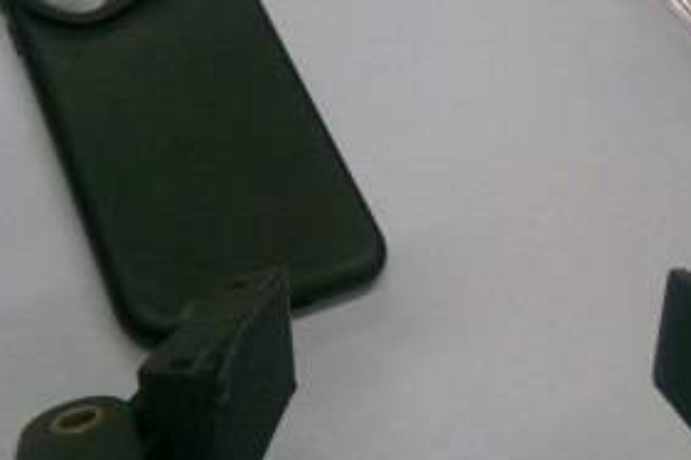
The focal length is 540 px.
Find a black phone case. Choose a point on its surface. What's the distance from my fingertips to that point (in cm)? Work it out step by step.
Where the fingertips would meet: pixel (468, 304), depth ≈ 11.2 cm
Black phone case: pixel (212, 185), depth ≈ 15.3 cm
Ahead = object depth − fingertip depth = 15.3 − 11.2 = 4.1 cm
Right of the fingertips ≈ -7.0 cm
Down from the fingertips ≈ -3.4 cm
Total distance = √(ahead² + right² + down²) = √(4.1² + (-7.0)² + (-3.4)²) = 8.8 cm
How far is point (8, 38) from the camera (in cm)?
15.9
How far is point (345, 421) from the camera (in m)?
0.150
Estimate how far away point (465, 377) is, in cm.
17.0
